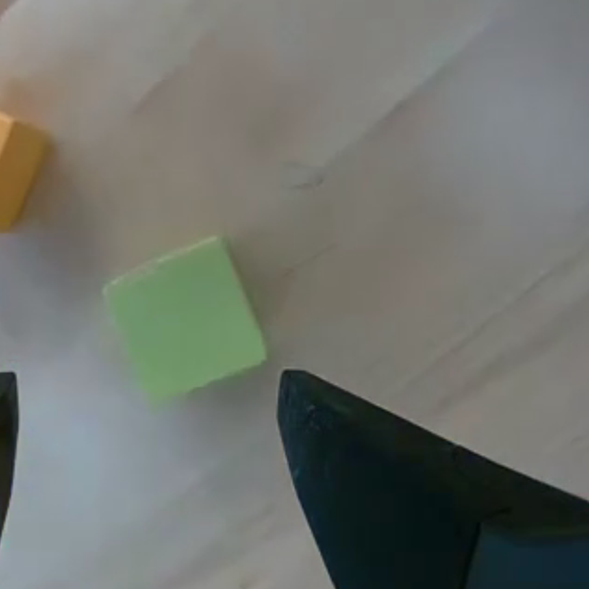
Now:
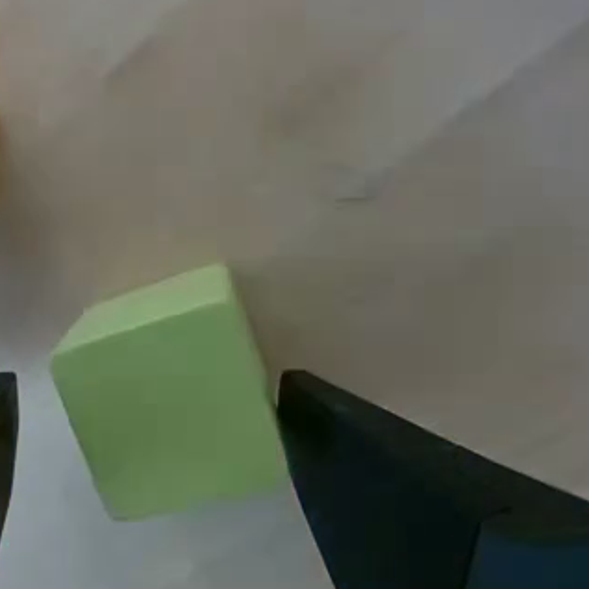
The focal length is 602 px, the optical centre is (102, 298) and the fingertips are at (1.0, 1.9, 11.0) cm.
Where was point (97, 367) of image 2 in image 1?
[134, 303]
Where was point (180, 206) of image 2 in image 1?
[186, 194]
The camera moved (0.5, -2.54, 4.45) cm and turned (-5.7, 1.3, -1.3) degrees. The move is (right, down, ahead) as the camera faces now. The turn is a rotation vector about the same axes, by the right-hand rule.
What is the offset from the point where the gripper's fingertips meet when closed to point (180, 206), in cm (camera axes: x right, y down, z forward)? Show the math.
In image 1: (186, 194)
Lens distortion: small
Corrected for the turn = (186, 194) rotated by (5.7, -1.3, 1.3) degrees = (177, 133)
Parallax in y = 133 - 206 = -73 px
Pixels from centre = 133 - 298 = -165 px
Depth = (focal length · move down - pixels from centre · move ahead) / parallax = (602 · (-2.54) - (-165) · 4.45) / (-73) = (-1529.08 - (-734.25)) / (-73) = -794.83 / (-73) = 10.9 cm
Right of the camera = (x - centre x) · depth / focal length = (180 - 102) · 10.9 / 602 = 1.4 cm
Down from the camera = (y - centre y) · depth / focal length = (206 - 298) · 10.9 / 602 = -1.7 cm
From the fingertips = (right, down, depth) - fingertips = (1.4, -1.7, 10.9) - (1.0, 1.9, 11.0) = (0.4, -3.6, -0.1) cm
Would the fingertips close on that exact spot? no
